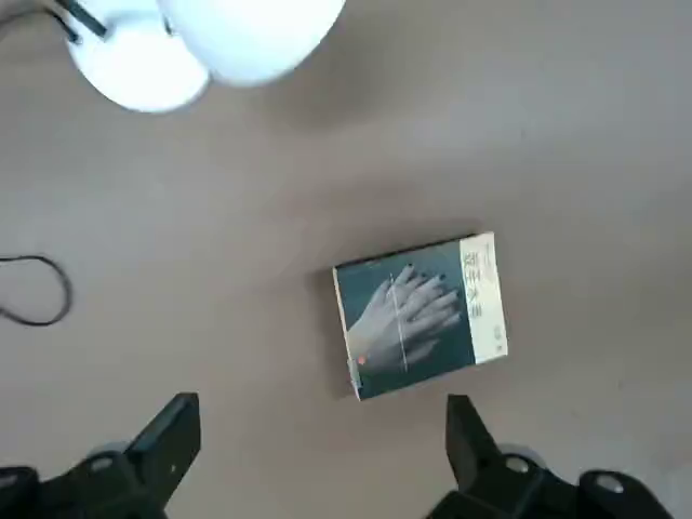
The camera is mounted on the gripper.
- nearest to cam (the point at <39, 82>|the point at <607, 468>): the point at <39, 82>
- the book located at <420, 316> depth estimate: 508 mm
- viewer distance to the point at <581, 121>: 535 mm
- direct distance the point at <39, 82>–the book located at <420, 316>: 471 mm
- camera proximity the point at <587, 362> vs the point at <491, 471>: the point at <491, 471>
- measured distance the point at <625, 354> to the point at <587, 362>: 63 mm
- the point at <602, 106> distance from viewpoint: 539 mm
